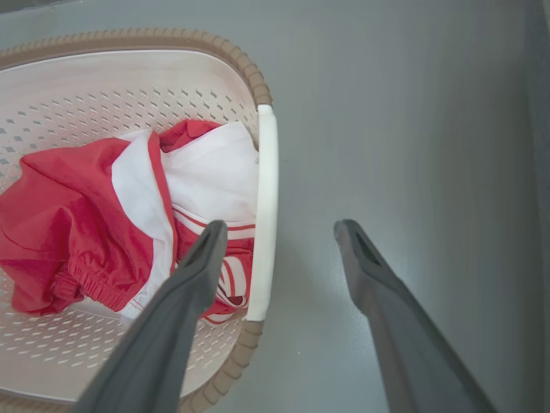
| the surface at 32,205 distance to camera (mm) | 213 |
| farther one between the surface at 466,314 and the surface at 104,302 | surface at 466,314 |
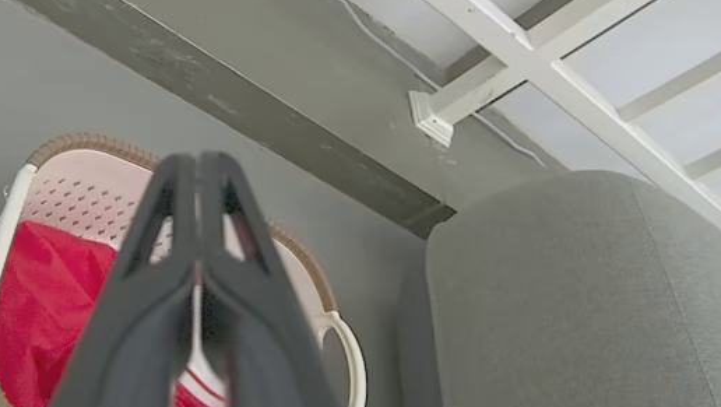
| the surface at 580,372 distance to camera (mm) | 621 |
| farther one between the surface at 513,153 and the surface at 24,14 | surface at 513,153 |
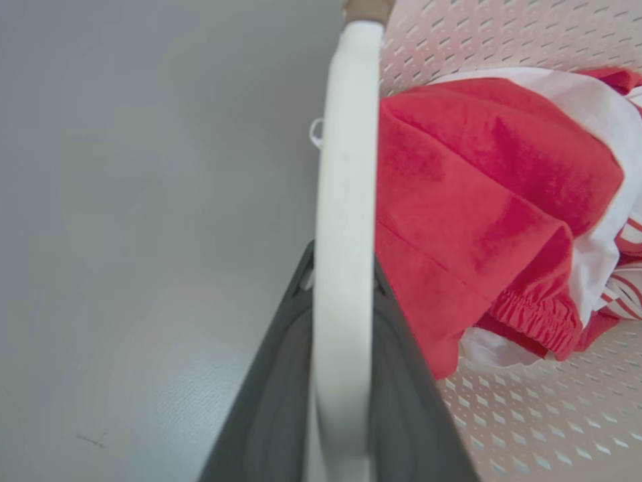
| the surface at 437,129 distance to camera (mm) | 139 |
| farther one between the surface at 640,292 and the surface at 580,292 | surface at 640,292 |
